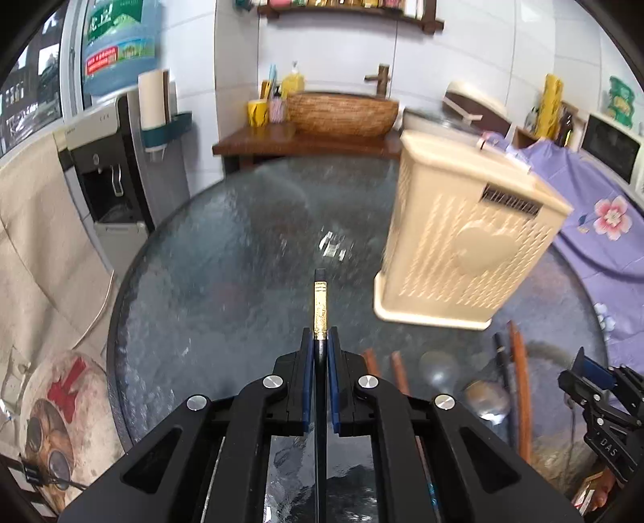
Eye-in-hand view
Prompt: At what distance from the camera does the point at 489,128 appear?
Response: ~67.6 centimeters

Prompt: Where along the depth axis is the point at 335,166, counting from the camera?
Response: ~51.8 centimeters

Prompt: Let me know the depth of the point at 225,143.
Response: ~67.2 centimeters

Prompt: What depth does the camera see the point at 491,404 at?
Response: ~15.1 centimeters

